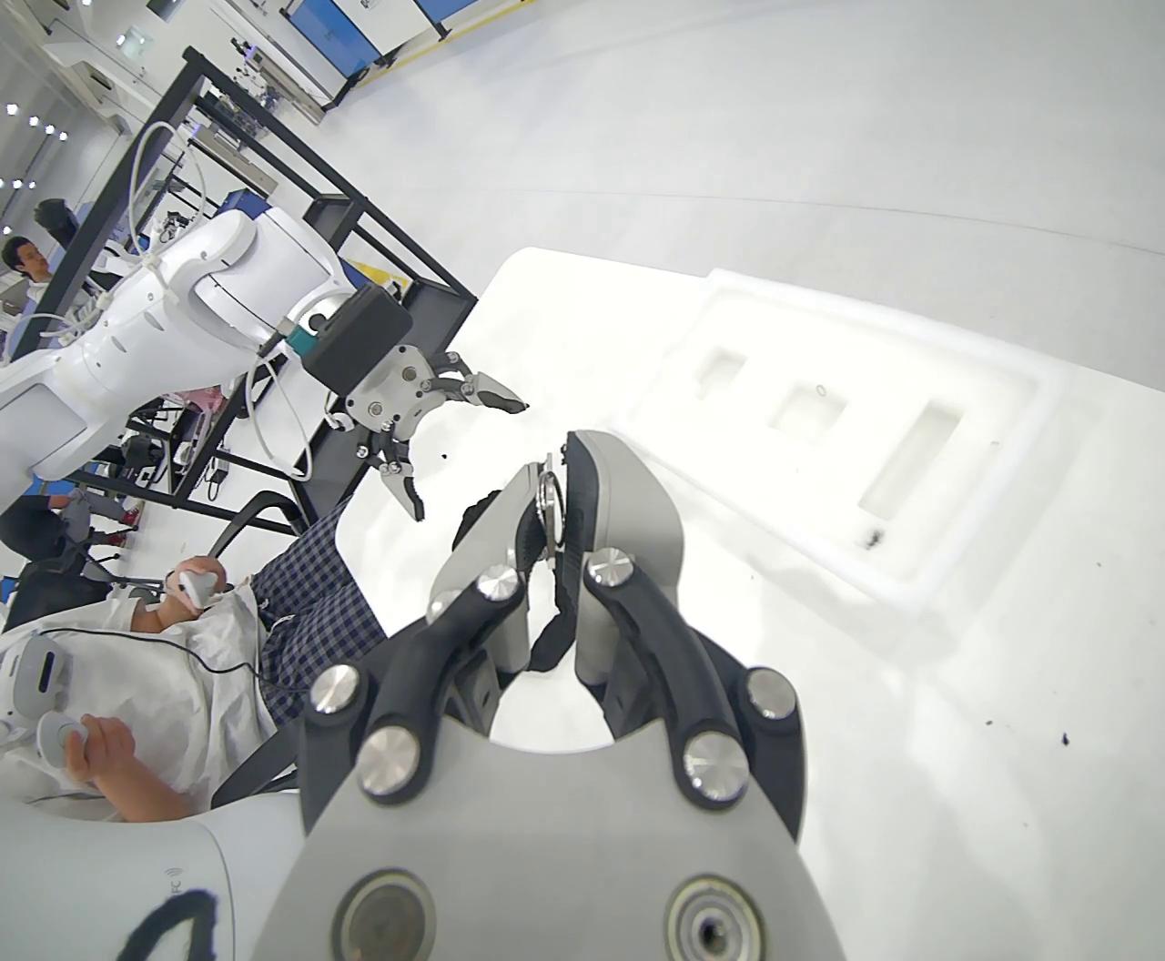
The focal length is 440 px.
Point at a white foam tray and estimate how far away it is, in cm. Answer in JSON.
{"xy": [863, 431], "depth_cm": 33.7}
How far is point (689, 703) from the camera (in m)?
0.06
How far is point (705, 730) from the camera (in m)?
0.06
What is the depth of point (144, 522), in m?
3.52
